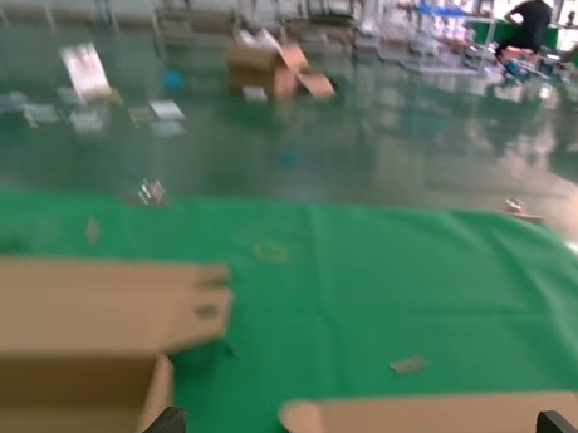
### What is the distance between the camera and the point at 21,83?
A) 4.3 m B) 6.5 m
A

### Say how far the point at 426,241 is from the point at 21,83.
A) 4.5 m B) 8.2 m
A

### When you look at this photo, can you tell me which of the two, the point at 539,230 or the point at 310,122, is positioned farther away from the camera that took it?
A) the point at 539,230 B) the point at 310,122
B

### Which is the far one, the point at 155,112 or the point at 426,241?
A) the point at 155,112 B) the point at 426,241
A

